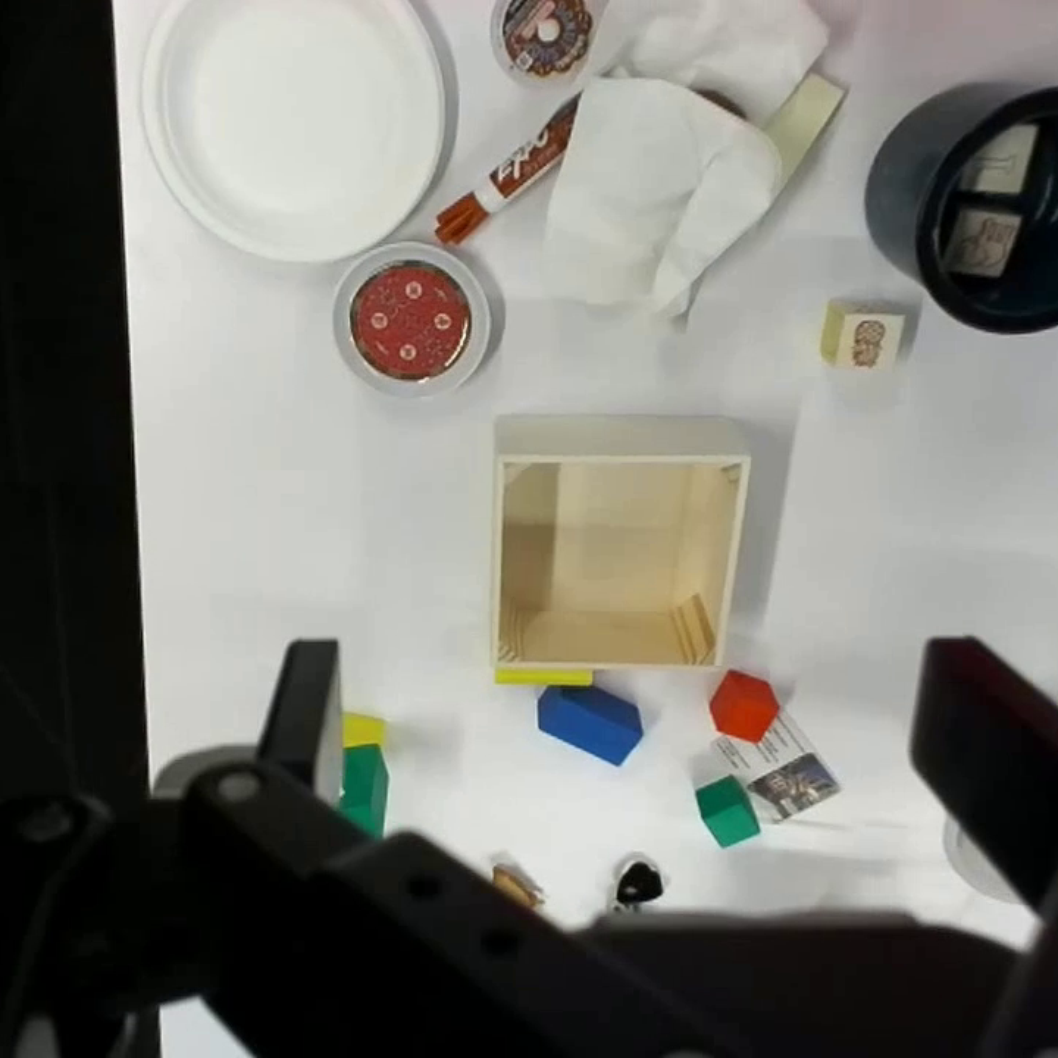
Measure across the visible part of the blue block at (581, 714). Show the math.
Actual span ~ 6.6 cm
Endpoints: (541, 696), (639, 741)
Span in the image = sqrt((639 - 541)**2 + (741 - 696)**2) = 108 px
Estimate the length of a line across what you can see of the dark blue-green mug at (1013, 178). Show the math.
Actual span ~ 11.0 cm
Endpoints: (990, 84), (1050, 327)
Span in the image = sqrt((1050 - 990)**2 + (327 - 84)**2) = 250 px
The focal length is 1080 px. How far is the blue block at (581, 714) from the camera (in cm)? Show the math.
Distance = focal length * actual span / span in the image = 1080 * 6.6 / 108 = 66.0 cm
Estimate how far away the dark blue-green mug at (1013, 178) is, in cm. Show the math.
Distance = focal length * actual span / span in the image = 1080 * 11.0 / 250 = 47.5 cm
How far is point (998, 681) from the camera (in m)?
0.139
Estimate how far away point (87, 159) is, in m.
1.257
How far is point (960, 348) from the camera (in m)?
0.581
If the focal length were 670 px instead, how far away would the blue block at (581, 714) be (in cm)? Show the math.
Distance = focal length * actual span / span in the image = 670 * 6.6 / 108 = 40.9 cm
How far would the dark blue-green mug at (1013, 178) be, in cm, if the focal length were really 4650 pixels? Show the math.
Distance = focal length * actual span / span in the image = 4650 * 11.0 / 250 = 204.6 cm
